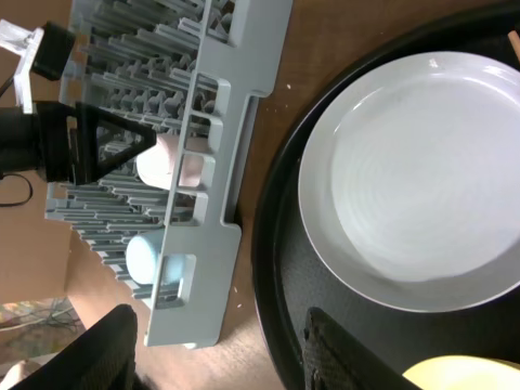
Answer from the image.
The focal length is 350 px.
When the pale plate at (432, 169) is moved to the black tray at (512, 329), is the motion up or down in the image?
down
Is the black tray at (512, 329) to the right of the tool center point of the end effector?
yes
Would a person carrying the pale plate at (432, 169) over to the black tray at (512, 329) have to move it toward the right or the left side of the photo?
right
